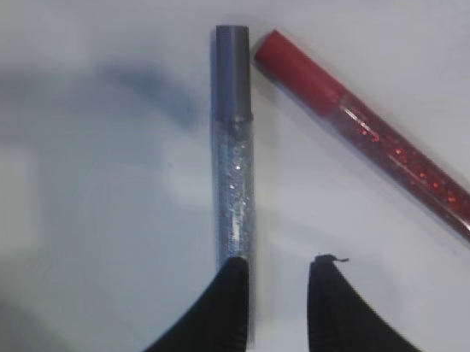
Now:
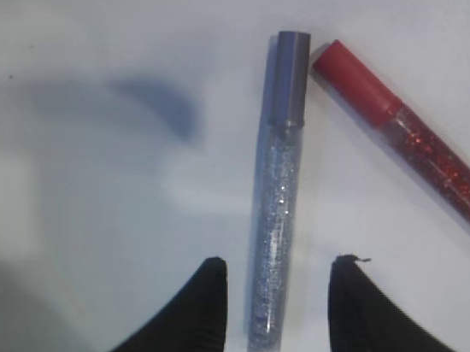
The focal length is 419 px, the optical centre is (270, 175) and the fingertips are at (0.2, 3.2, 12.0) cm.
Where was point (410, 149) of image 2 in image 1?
[358, 135]
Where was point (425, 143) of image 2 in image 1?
[372, 129]
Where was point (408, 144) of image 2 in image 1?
[355, 131]
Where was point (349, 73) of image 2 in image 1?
[290, 64]
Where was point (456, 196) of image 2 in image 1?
[408, 179]
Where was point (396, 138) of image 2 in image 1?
[344, 126]
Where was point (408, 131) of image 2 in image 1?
[354, 117]
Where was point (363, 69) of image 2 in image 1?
[304, 58]
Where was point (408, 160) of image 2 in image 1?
[358, 146]
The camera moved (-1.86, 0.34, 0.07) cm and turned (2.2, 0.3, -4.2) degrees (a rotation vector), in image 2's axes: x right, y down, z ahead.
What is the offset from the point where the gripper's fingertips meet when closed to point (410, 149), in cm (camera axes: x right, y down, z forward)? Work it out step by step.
Same point in image 1: (358, 135)
Lens distortion: small
With the camera's turn undone = (358, 135) rotated by (-2.2, -0.3, 4.2) degrees = (358, 158)
Disparity in x = 358 - 410 = -52 px
Pixels from centre = 358 - 270 = 88 px
Depth = (focal length * move right - pixels from centre * move ahead) / disparity = (419 * (-1.86) - 88 * 0.07) / (-52) = (-779.34 - 6.16) / (-52) = -785.5 / (-52) = 15.1 cm
Right of the camera = (x - centre x) * depth / focal length = (410 - 270) * 15.1 / 419 = 5.0 cm
Down from the camera = (y - centre y) * depth / focal length = (149 - 175) * 15.1 / 419 = -0.9 cm
From the fingertips = (right, down, depth) - fingertips = (5.0, -0.9, 15.1) - (0.2, 3.2, 12.0) = (4.8, -4.1, 3.1) cm
Would closing now pinch that exact spot? no
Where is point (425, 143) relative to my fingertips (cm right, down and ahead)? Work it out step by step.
Same point in image 1: (372, 129)
Lens distortion: small
With the camera's turn undone = (372, 129) rotated by (-2.2, -0.3, 4.2) degrees = (372, 153)
Disparity in x = 372 - 425 = -53 px
Pixels from centre = 372 - 270 = 102 px
Depth = (focal length * move right - pixels from centre * move ahead) / disparity = (419 * (-1.86) - 102 * 0.07) / (-53) = (-779.34 - 7.14) / (-53) = -786.48 / (-53) = 14.8 cm
Right of the camera = (x - centre x) * depth / focal length = (425 - 270) * 14.8 / 419 = 5.5 cm
Down from the camera = (y - centre y) * depth / focal length = (143 - 175) * 14.8 / 419 = -1.1 cm
From the fingertips = (right, down, depth) - fingertips = (5.5, -1.1, 14.8) - (0.2, 3.2, 12.0) = (5.3, -4.3, 2.8) cm
Would closing now pinch that exact spot? no
